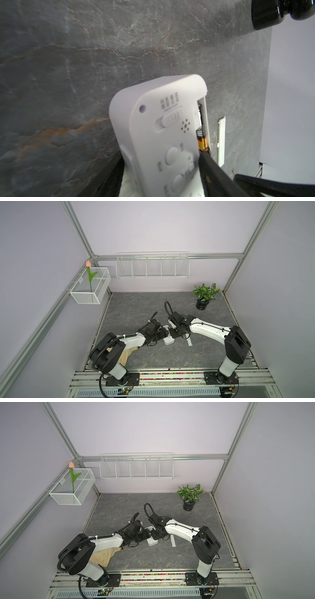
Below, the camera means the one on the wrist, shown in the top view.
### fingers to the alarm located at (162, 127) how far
~0.045 m

